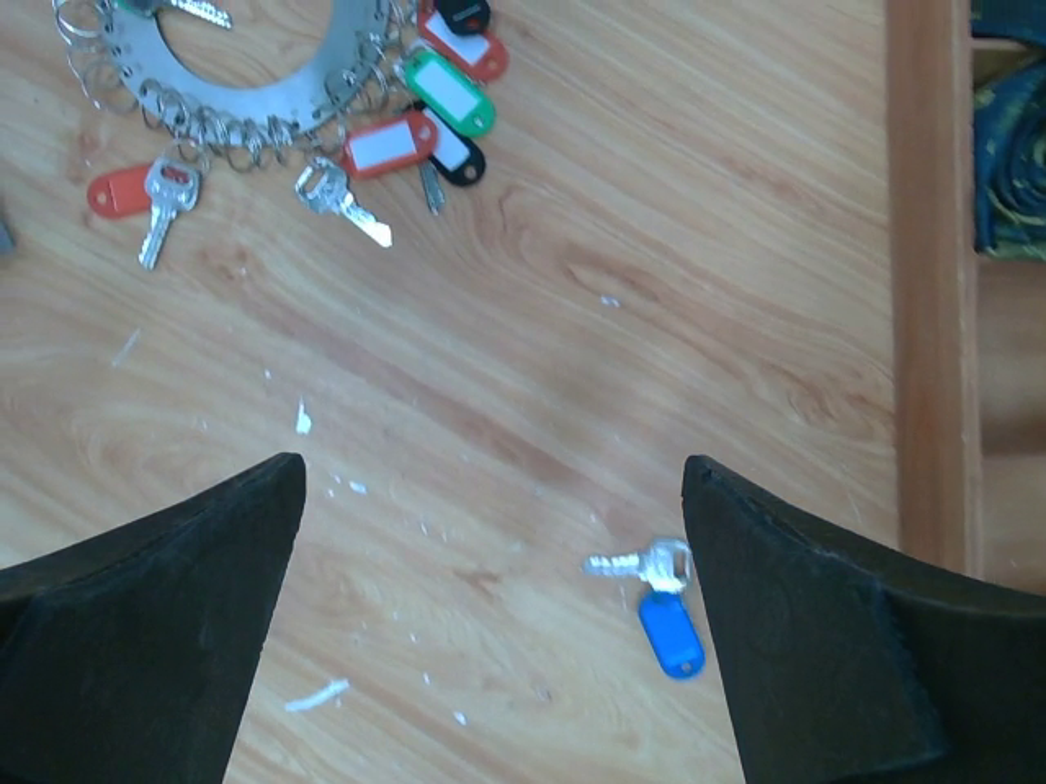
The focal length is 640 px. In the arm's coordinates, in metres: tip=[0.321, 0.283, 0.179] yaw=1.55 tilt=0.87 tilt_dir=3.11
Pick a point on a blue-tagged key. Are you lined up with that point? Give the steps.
Blue-tagged key: at (667, 621)
Spot straight below the gripper: (502, 430)
Gap right in the image ≈ 0.081 m
Gap up in the image ≈ -0.092 m
Image right, in the arm's axes = (cos(yaw), sin(yaw)) = (cos(1.55), sin(1.55)) = (0.021, 1.000)
Image up, in the arm's axes = (-sin(yaw), cos(yaw)) = (-1.000, 0.021)
Move = gap right · image right + gap up · image up = 0.081 · (0.021, 1.000) + (-0.092) · (-1.000, 0.021) = (0.094, 0.079) m
Target = tip + move = (0.321, 0.283) + (0.094, 0.079) = (0.415, 0.362) m
Length of the move = √(0.094² + 0.079²) = 0.123 m
Lined up (within 0.02 m)? 0.123 ≥ 0.02, so no
